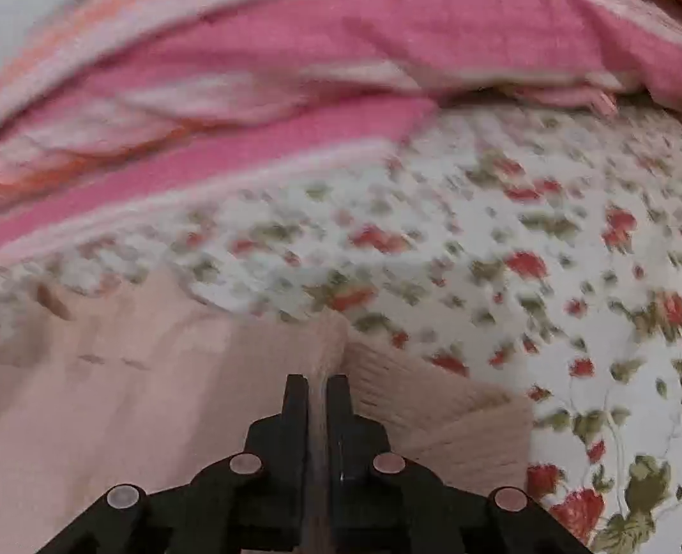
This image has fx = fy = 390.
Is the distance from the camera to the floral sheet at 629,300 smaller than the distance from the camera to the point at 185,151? Yes
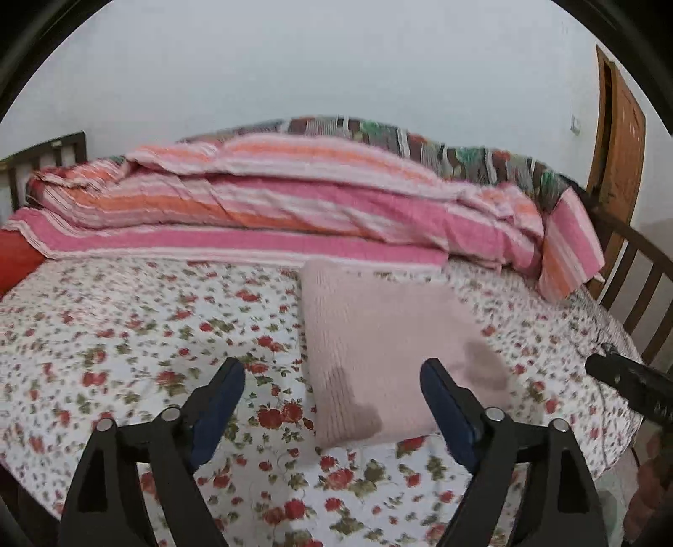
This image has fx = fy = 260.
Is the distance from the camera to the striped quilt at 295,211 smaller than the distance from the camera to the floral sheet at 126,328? No
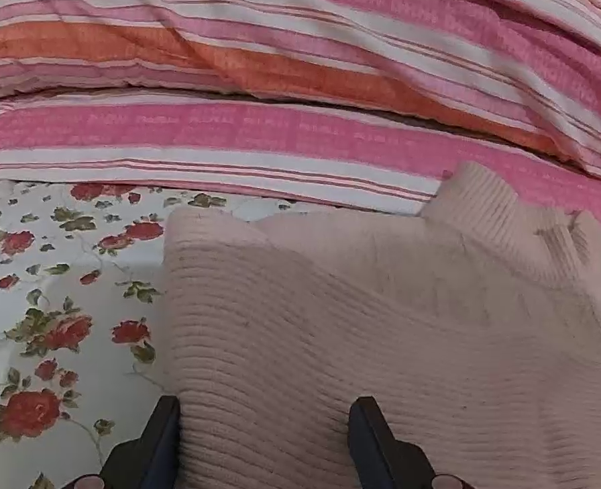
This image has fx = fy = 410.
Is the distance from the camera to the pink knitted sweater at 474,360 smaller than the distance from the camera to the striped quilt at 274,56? Yes
